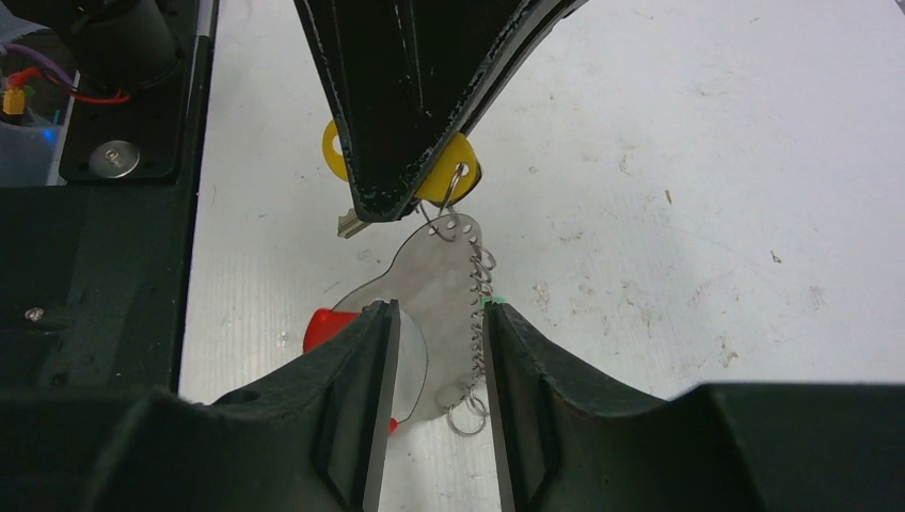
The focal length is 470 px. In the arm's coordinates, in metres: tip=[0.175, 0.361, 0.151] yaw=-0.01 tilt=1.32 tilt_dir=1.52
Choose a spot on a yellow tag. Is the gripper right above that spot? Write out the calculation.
Yellow tag: pixel (457, 155)
Going straight down, the gripper lands at: (412, 388)
Offset right in the picture ≈ 0.001 m
Offset up in the picture ≈ 0.035 m
Picture right, in the arm's axes = (cos(yaw), sin(yaw)) = (cos(-0.01), sin(-0.01)) = (1.000, -0.010)
Picture up, in the arm's axes = (-sin(yaw), cos(yaw)) = (0.010, 1.000)
Move = offset right × picture right + offset up × picture up = 0.001 × (1.000, -0.010) + 0.035 × (0.010, 1.000) = (0.001, 0.035) m
Goal = tip + move = (0.175, 0.361) + (0.001, 0.035) = (0.176, 0.396) m
Length of the move = √(0.001² + 0.035²) = 0.035 m
Lined up (within 0.02 m)? 0.035 ≥ 0.02, so no
